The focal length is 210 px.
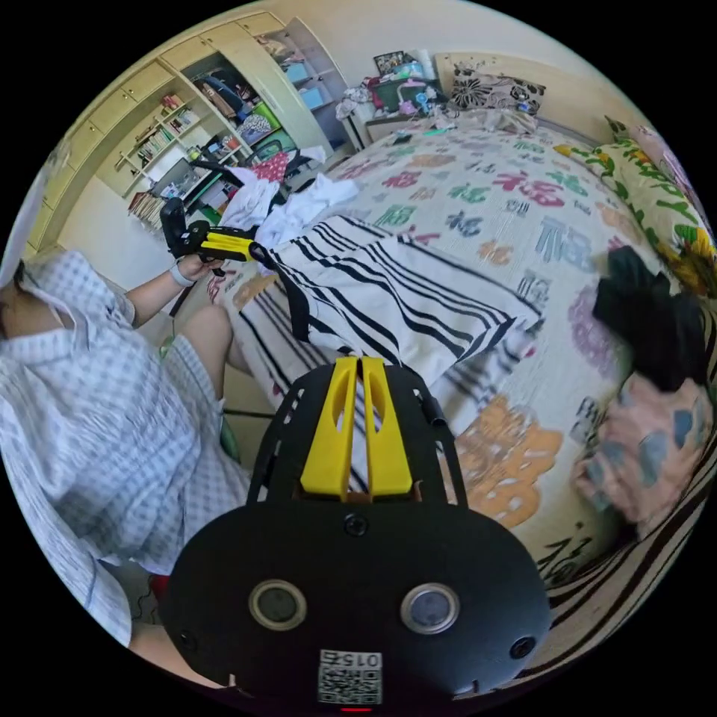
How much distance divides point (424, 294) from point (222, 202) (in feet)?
8.060

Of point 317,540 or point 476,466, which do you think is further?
point 476,466

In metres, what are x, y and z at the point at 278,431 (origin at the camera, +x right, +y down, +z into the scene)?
(-0.031, 0.026, 0.076)

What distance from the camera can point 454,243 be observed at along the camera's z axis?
0.349m

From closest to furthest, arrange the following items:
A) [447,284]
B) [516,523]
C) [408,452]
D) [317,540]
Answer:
[317,540], [408,452], [516,523], [447,284]

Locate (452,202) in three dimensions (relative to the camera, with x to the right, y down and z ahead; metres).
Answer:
(0.225, -0.386, 0.387)

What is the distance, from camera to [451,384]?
10.91 inches

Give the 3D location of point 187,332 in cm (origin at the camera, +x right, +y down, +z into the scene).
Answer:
(-48.5, -8.9, 47.3)

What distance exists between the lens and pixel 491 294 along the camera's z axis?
0.952 feet

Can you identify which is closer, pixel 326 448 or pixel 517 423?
pixel 326 448

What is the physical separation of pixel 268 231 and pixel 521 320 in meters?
0.652

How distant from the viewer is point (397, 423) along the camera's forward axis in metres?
0.079

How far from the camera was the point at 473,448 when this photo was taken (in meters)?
0.238

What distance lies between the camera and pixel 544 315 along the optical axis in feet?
0.810

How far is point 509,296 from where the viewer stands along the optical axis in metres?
0.277

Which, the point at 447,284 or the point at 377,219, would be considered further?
the point at 377,219

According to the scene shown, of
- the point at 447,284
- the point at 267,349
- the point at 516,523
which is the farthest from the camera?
the point at 267,349

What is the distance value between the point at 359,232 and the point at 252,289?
0.352 meters

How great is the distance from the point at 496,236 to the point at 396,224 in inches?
8.81

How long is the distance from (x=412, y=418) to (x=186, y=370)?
0.546 m

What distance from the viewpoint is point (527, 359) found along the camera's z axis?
24.3 cm

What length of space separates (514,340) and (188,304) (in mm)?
2964

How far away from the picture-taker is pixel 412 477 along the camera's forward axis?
6.1 centimetres
